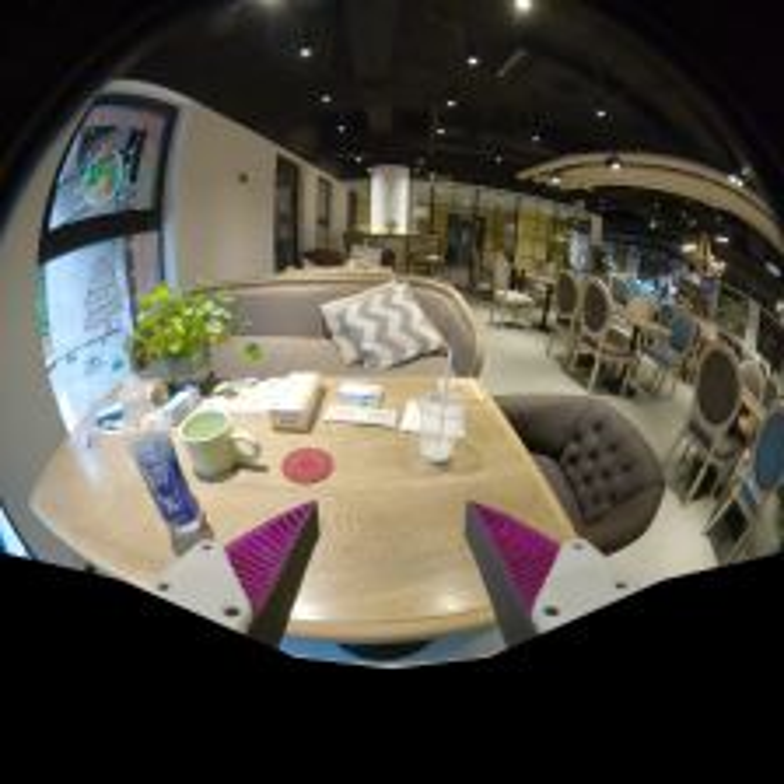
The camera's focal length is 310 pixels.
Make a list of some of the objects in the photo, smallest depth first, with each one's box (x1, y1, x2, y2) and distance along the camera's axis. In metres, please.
clear plastic water bottle: [119, 374, 203, 532], 0.273 m
glass cup: [416, 392, 469, 466], 0.483 m
green mug: [178, 410, 259, 476], 0.501 m
red round coaster: [284, 448, 332, 483], 0.506 m
green potted plant: [130, 280, 262, 388], 0.574 m
brown tufted armchair: [497, 396, 665, 553], 0.705 m
gray chevron pillow: [340, 284, 444, 371], 1.403 m
gray sofa: [214, 270, 483, 378], 1.627 m
wooden dining chair: [567, 276, 637, 396], 2.196 m
wooden dining chair: [546, 270, 581, 364], 2.581 m
wooden dining chair: [490, 252, 536, 326], 3.781 m

